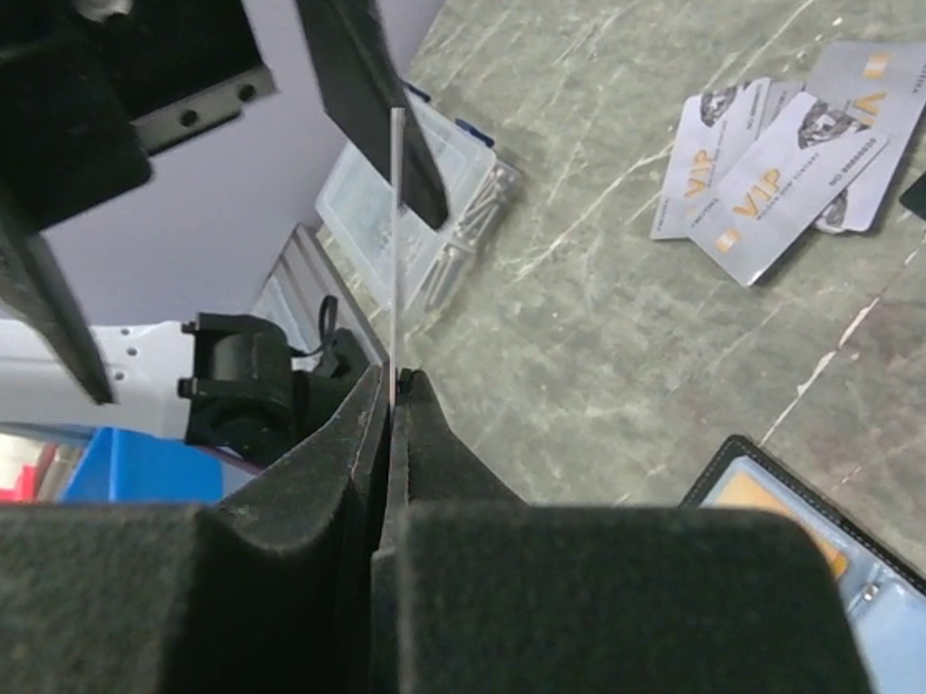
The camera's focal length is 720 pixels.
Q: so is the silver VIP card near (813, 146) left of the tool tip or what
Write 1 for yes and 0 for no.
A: 0
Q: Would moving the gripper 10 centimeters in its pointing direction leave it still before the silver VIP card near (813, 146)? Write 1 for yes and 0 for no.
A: 1
